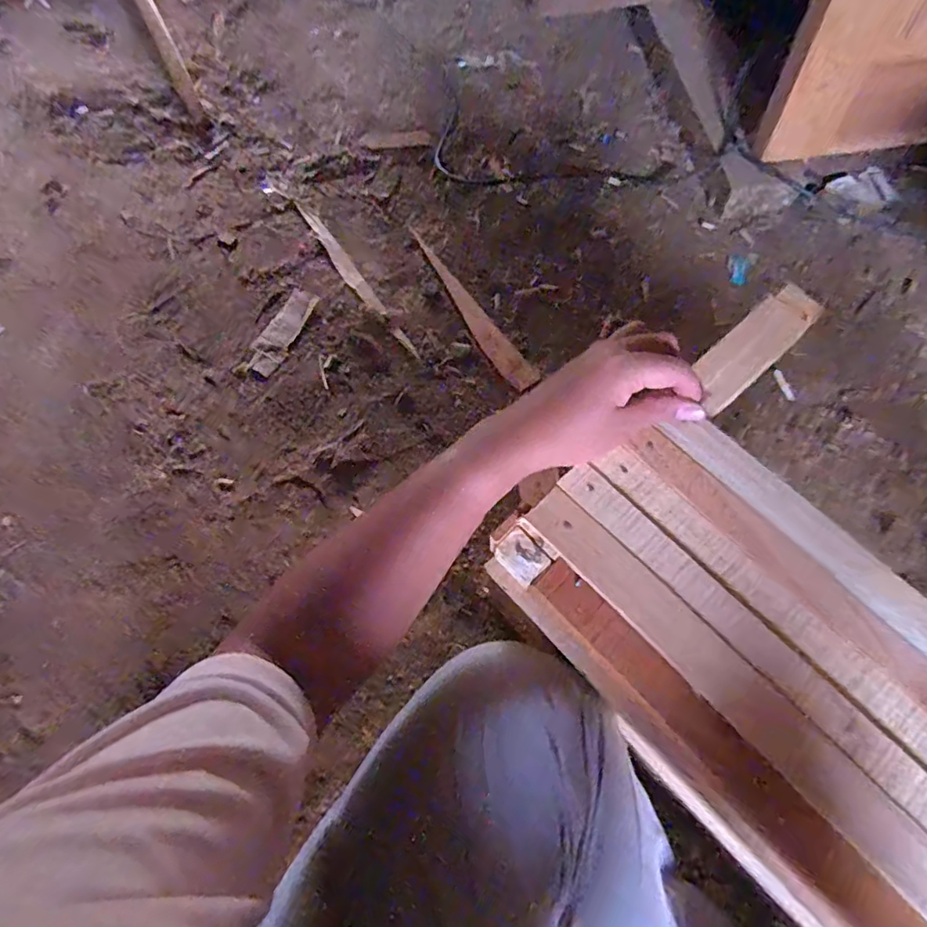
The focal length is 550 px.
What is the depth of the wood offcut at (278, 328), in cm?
82.3
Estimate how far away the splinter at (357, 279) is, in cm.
85.4
